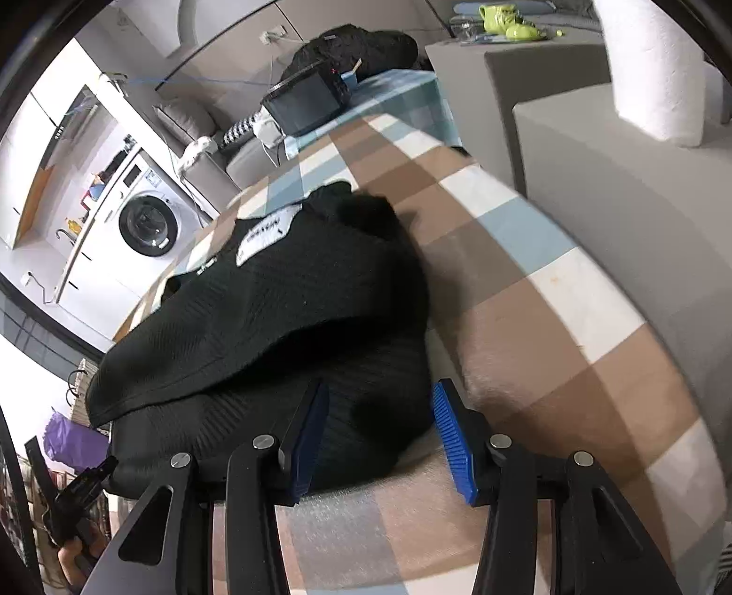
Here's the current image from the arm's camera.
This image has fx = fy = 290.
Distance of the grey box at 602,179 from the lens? Maybe 0.126 m.
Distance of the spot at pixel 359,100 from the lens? Maybe 0.943 m.
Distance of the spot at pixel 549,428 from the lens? Maybe 0.108 m.
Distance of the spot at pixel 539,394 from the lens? Maybe 0.120 m.
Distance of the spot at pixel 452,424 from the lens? Maybe 0.087 m.
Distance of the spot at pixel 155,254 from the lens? Maybe 1.803 m.
